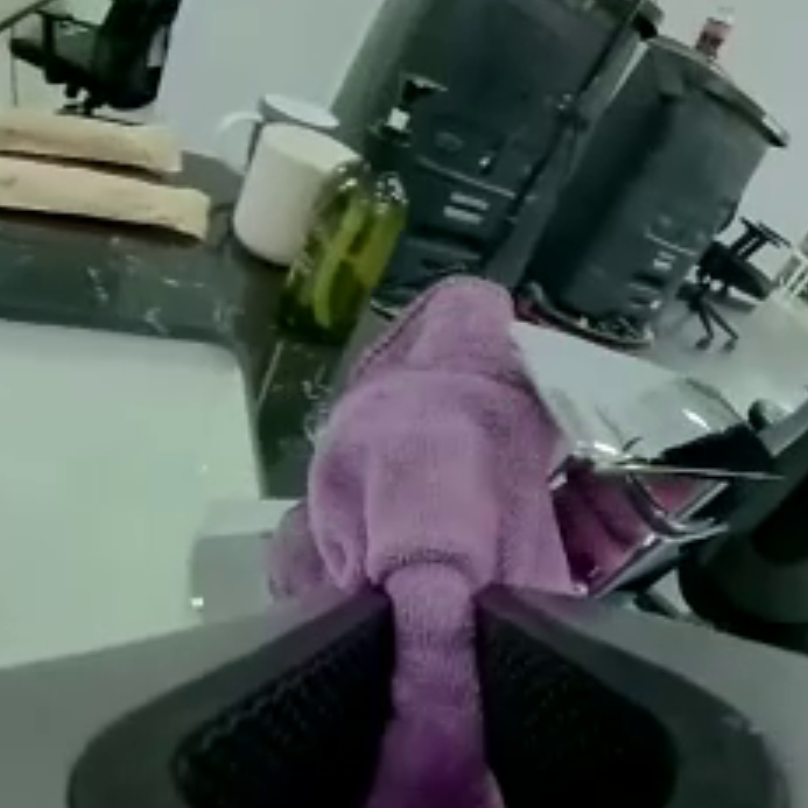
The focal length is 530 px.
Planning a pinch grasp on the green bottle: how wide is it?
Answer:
Just about 2.2 inches.
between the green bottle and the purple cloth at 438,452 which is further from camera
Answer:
I'd go with the green bottle.
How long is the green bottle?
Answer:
Around 6.3 inches, longest side.
